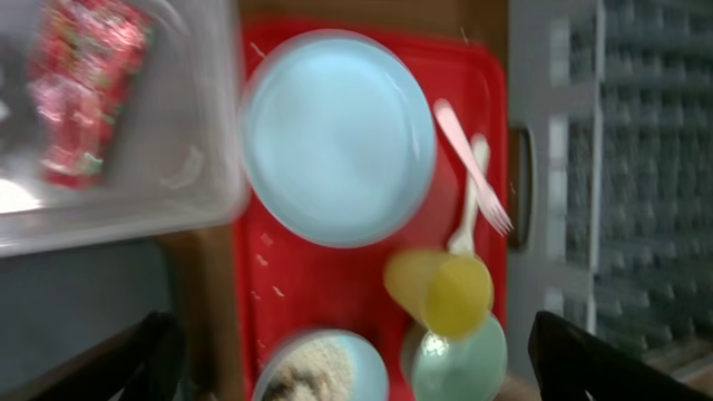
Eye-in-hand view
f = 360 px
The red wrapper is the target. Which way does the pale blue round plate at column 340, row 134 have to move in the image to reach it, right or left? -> Left.
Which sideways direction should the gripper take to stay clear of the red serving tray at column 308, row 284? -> Right.
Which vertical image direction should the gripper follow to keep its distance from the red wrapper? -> Down.
